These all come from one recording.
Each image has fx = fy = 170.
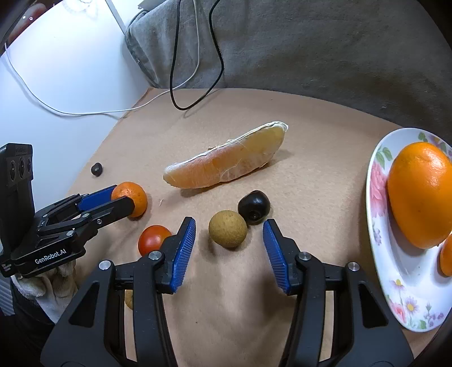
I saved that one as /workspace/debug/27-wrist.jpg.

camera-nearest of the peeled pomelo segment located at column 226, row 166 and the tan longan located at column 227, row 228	The tan longan.
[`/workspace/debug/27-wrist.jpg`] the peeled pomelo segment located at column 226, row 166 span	0.103 m.
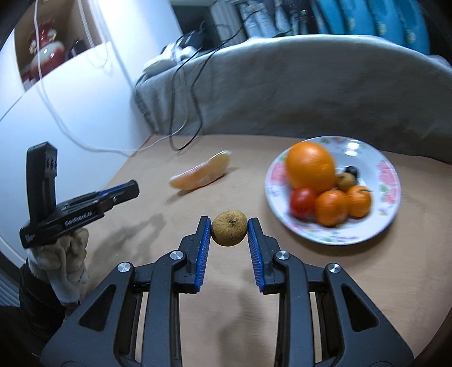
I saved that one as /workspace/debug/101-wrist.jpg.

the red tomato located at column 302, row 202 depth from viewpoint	0.163 m.
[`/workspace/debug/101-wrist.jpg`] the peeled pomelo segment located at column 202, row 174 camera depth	0.283 m.
